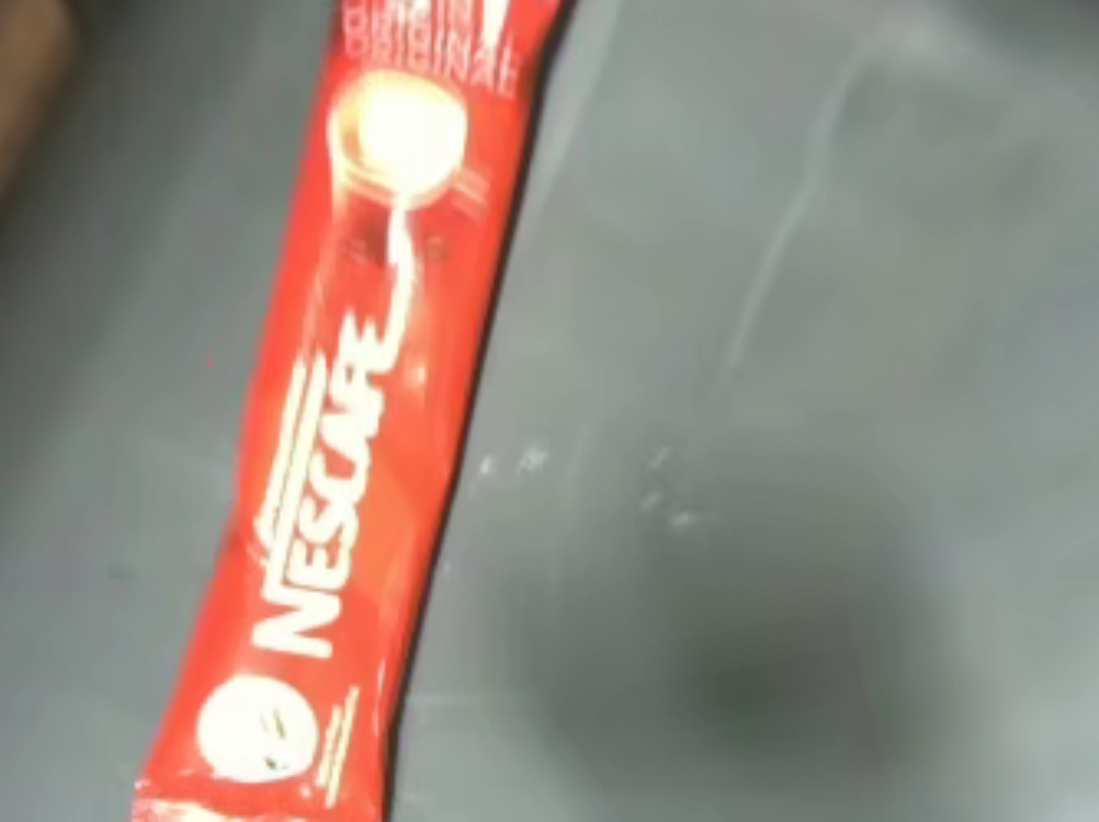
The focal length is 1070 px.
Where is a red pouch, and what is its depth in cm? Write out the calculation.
Pixel: (258, 813)
Edge pixels: (254, 383), (462, 431)
Size in pixels = √((462 − 254)² + (431 − 383)²) = 213 px
Physical size ≈ 3.0 cm
Depth = focal length × physical size / size in pixels = 1070 × 3.0 / 213 = 15.1 cm
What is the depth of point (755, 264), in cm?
16.6
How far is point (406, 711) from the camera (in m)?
0.16
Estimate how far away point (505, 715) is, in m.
0.16
